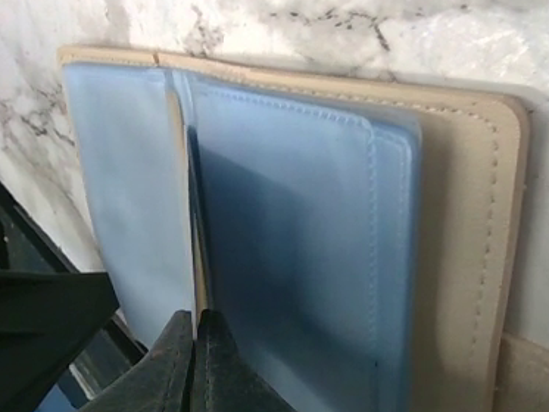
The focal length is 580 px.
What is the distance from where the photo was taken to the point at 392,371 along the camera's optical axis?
0.388ft

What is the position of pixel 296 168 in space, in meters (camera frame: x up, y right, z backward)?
(0.008, 0.004, -0.120)

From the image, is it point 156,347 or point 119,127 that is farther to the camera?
point 119,127

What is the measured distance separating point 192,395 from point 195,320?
1.74 inches

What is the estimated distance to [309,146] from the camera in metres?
0.115

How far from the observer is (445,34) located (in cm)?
9.4

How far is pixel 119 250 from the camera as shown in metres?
0.212

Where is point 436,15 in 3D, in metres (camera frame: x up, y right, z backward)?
(0.029, 0.025, -0.094)

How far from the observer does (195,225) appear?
0.156 meters

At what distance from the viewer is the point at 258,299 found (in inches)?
5.85

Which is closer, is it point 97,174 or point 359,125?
point 359,125

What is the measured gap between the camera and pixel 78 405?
374 mm

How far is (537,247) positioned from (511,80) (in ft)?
0.086

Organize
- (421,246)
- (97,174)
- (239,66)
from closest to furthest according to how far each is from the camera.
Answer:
1. (421,246)
2. (239,66)
3. (97,174)

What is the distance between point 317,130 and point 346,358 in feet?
0.168

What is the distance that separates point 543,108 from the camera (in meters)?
0.086

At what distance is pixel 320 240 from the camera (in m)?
0.121

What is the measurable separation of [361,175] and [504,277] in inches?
1.16

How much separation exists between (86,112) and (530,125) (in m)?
0.145

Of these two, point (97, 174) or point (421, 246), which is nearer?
point (421, 246)

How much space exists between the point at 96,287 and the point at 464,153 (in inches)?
6.44

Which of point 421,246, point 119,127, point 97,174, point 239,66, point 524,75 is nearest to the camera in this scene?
point 524,75

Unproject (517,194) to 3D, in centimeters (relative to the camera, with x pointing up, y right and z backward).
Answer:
(0.1, 3.7, -9.1)
